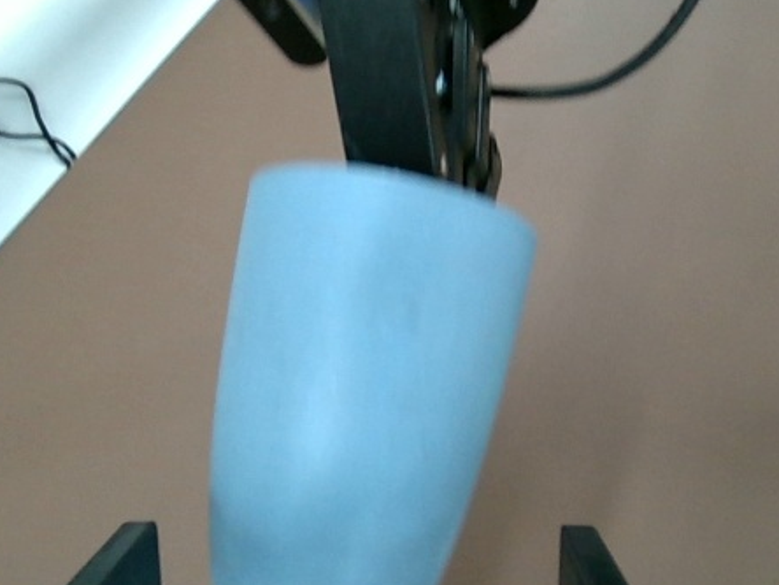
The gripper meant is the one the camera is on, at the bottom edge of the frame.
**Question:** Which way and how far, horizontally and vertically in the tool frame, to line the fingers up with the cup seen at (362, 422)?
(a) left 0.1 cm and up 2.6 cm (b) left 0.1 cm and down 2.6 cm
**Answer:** (a) left 0.1 cm and up 2.6 cm

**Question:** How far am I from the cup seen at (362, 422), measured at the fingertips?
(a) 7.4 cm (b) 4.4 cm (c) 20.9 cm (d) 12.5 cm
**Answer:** (b) 4.4 cm

